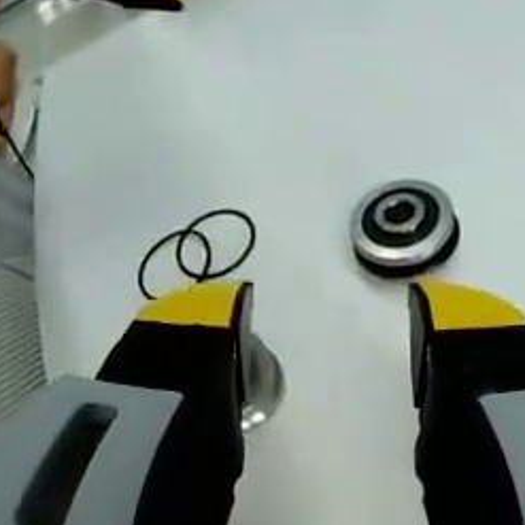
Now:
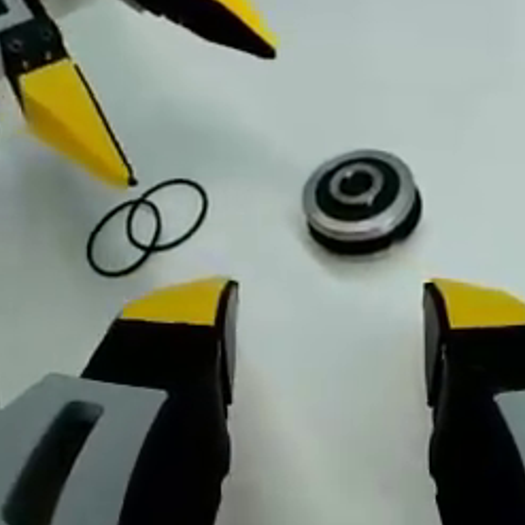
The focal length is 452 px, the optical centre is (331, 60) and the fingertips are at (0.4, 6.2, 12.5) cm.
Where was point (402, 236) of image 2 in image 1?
[441, 261]
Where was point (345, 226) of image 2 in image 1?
[389, 252]
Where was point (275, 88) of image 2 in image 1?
[310, 115]
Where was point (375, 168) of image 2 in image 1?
[416, 198]
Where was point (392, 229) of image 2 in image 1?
[433, 255]
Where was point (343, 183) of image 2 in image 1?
[387, 212]
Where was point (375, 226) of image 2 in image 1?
[417, 252]
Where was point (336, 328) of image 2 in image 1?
[381, 345]
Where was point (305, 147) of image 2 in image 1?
[343, 173]
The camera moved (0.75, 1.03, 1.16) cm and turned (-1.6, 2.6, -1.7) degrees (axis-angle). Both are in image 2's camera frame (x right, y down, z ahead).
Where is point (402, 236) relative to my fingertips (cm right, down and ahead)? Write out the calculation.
In image 1: (441, 261)
Lens distortion: too large to triangulate
Depth ≈ 14.8 cm
Right of the camera ≈ 2.5 cm
Down from the camera ≈ 6.2 cm
Offset = (right, down, depth) − fingertips = (2.5, 6.2, 14.8) − (0.4, 6.2, 12.5) = (2.1, 0.0, 2.3) cm
Between the fingers? no
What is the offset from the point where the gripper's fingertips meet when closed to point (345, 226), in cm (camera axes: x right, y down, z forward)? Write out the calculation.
In image 1: (389, 252)
Lens distortion: too large to triangulate
Depth ≈ 14.7 cm
Right of the camera ≈ 0.5 cm
Down from the camera ≈ 5.7 cm
Offset = (right, down, depth) − fingertips = (0.5, 5.7, 14.7) − (0.4, 6.2, 12.5) = (0.1, -0.5, 2.2) cm
Between the fingers? no
